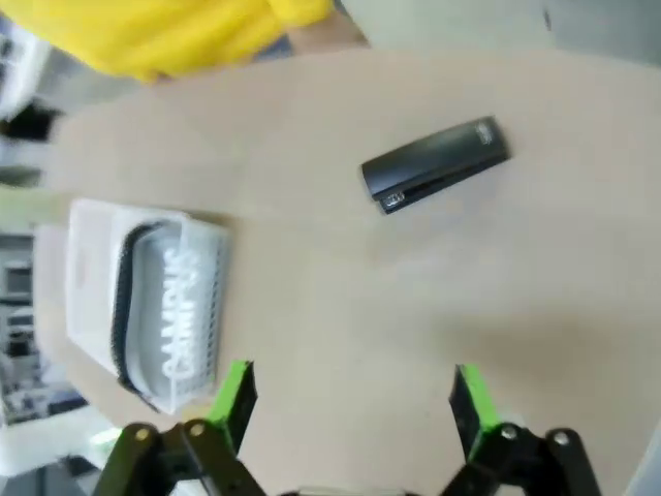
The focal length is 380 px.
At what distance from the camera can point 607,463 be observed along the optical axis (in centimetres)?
21.6

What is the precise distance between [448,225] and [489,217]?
0.034 metres

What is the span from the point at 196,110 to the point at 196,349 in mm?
331

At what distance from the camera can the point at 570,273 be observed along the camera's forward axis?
0.787ft

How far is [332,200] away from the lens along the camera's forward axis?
360mm

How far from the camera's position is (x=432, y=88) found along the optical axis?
29.6 centimetres

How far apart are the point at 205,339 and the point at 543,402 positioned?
34.3 cm

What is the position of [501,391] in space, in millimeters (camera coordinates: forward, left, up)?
(271, -144, -107)

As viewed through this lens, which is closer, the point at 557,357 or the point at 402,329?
the point at 557,357

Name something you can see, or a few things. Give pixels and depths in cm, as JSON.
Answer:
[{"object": "small black stapler", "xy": [434, 165], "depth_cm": 26.1}]

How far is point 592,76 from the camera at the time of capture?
21.5 cm

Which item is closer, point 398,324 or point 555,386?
point 555,386

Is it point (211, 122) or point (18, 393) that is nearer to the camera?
point (211, 122)

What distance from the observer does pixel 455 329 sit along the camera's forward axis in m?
0.293

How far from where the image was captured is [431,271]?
0.305 m

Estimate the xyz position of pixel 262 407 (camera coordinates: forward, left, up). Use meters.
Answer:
(0.425, 0.074, -0.177)

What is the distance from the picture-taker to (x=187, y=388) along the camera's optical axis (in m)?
0.379

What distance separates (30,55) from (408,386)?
1.889 meters
